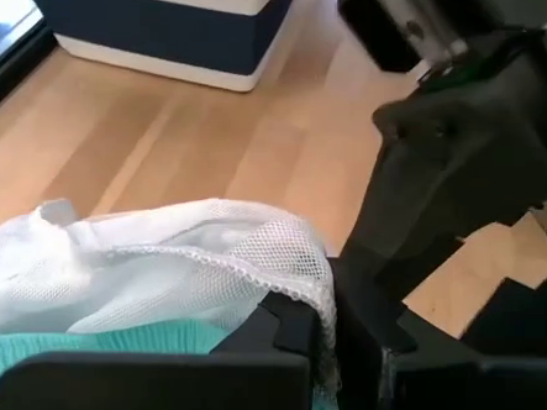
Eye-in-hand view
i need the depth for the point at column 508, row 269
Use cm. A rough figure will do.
31 cm
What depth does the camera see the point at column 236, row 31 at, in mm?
339 mm
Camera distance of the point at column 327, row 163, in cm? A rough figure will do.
36 cm
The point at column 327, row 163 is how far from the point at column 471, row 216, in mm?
262 mm
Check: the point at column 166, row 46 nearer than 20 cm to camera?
no
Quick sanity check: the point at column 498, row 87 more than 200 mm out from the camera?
no
